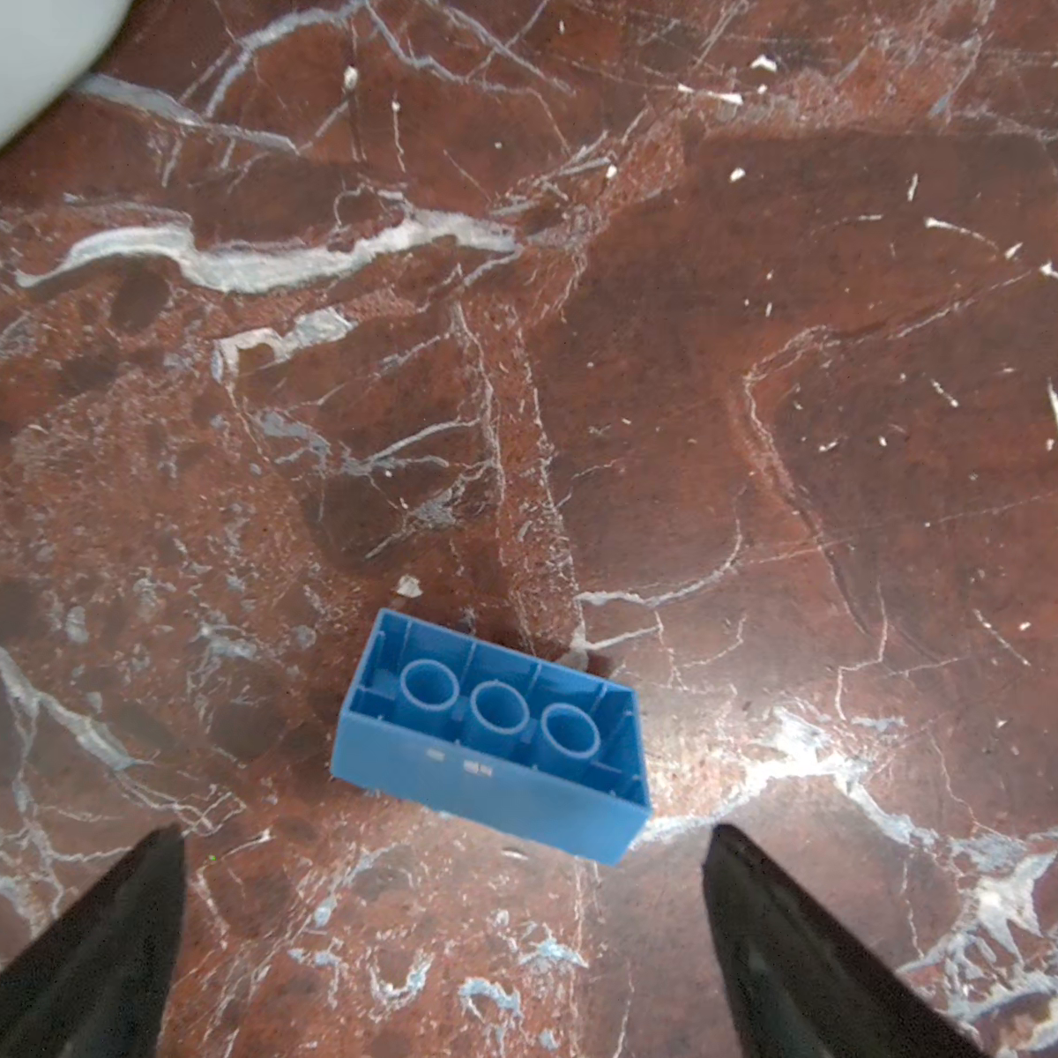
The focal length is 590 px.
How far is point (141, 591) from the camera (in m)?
0.153
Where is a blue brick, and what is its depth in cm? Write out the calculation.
Location: (483, 733)
Edge pixels: (349, 689), (646, 786)
Span in pixels = sqrt((646 - 349)^2 + (786 - 689)^2) = 312 px
Real span ≈ 6.4 cm
Depth = focal length * real span / span in pixels = 590 * 6.4 / 312 = 12.1 cm
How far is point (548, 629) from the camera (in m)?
0.150
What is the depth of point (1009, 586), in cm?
14.7
